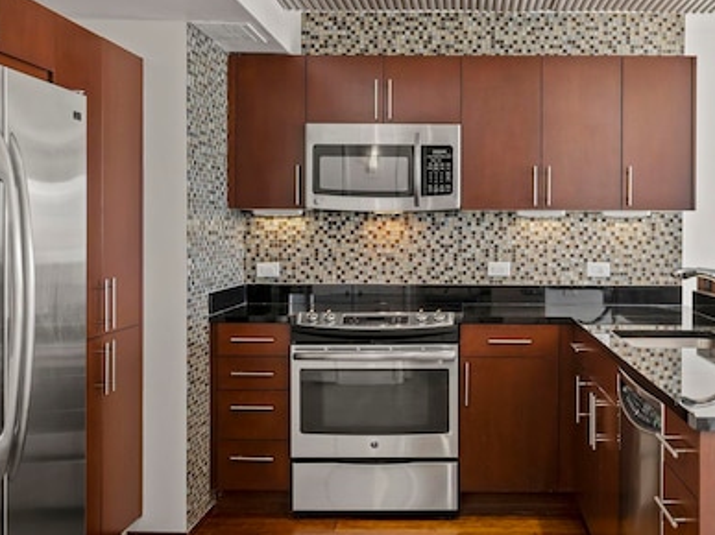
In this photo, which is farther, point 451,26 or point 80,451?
point 451,26

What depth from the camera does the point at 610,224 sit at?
479 centimetres

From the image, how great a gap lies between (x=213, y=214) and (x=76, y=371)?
1.57 meters

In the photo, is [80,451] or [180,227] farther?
[180,227]

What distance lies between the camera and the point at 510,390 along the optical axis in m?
4.31

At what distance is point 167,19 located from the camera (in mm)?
3889

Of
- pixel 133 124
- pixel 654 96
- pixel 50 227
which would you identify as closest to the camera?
pixel 50 227

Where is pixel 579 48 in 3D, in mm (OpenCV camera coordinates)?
(1182, -1170, 4706)

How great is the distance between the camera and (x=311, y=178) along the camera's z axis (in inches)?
181

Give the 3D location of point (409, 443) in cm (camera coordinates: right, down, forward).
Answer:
(24, 81, 423)

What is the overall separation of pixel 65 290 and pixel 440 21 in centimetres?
270

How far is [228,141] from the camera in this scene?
465 cm

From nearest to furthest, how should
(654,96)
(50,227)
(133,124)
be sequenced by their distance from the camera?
(50,227)
(133,124)
(654,96)

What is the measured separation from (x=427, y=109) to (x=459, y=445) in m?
1.68

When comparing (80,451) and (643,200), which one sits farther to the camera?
(643,200)

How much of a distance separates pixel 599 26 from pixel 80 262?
303 cm

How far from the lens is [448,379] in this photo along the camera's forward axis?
4.23m

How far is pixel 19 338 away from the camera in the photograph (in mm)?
2541

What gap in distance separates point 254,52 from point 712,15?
242 centimetres

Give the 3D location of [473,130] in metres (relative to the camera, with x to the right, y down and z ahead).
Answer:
(0.59, -0.70, 4.56)

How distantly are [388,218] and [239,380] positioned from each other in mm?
1201

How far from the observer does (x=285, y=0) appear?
4.41 metres

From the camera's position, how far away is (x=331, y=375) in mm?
4250
